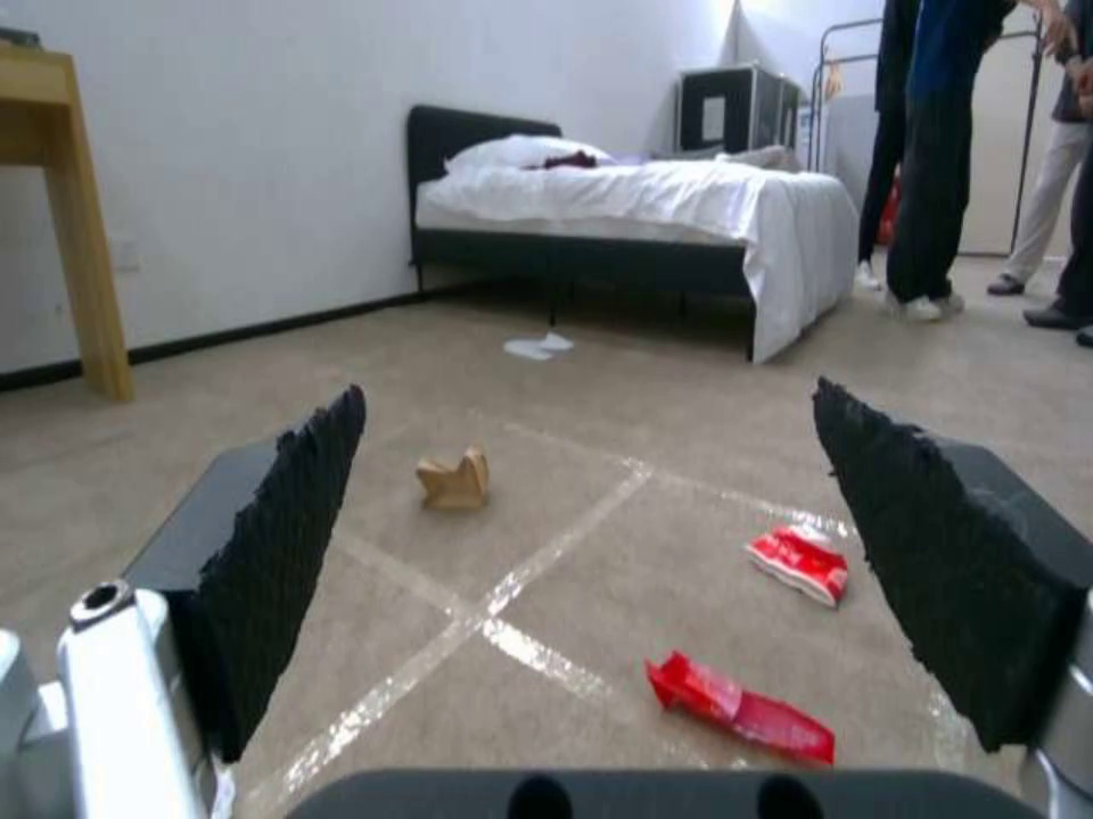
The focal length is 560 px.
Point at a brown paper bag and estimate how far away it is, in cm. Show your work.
Location: (455, 480)
Endpoints: (424, 490), (488, 475)
Size in pixels = √((488 − 424)² + (490 − 475)²) = 66 px
Actual size ≈ 13.8 cm
Distance from the camera = focal length × actual size / size in pixels = 560 × 13.8 / 66 = 117.1 cm
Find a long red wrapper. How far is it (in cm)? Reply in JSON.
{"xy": [739, 711], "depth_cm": 68.4}
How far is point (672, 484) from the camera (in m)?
1.28
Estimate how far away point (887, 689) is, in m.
0.75
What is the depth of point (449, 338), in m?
2.52
